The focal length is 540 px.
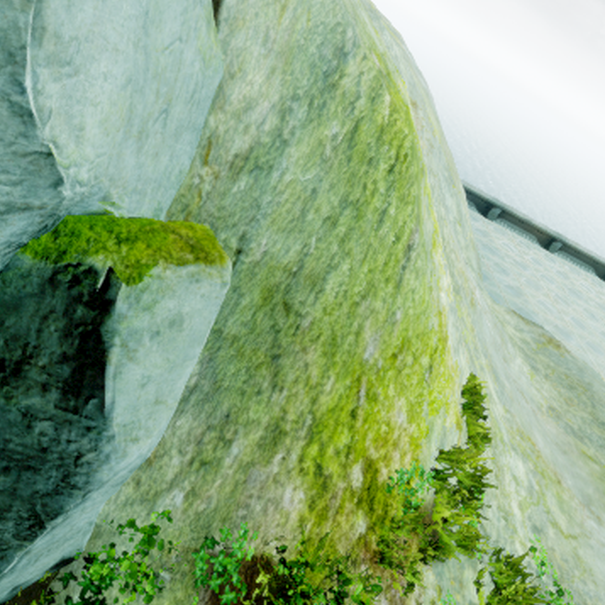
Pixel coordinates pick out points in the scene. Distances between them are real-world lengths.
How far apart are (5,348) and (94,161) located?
3.51 ft

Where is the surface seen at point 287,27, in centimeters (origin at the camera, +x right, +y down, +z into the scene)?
(-11, -212, 407)

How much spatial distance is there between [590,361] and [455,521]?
13348 millimetres

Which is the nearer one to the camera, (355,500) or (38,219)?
(38,219)

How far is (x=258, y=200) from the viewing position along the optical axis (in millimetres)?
4451

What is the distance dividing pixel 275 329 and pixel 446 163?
46.3ft

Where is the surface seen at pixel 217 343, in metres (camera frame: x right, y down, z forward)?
(-0.70, 0.33, 4.60)

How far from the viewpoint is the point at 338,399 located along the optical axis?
517cm

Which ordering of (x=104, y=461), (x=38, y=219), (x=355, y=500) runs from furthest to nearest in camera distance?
(x=355, y=500), (x=104, y=461), (x=38, y=219)

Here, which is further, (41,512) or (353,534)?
(353,534)

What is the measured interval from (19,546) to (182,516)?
4.83 ft

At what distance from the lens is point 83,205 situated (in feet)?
9.35

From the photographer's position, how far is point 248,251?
14.8 feet

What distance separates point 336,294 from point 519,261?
1916 centimetres

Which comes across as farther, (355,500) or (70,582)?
(355,500)

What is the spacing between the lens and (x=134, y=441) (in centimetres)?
312

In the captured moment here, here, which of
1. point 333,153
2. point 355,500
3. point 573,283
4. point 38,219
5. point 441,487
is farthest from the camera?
point 573,283

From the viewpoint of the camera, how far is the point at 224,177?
4273 millimetres

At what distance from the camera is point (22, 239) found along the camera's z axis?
2.63 metres

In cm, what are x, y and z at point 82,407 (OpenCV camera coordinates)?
(-114, 54, 292)

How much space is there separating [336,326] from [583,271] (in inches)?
985

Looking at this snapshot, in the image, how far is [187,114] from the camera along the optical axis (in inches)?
143

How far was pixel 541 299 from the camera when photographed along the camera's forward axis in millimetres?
19613
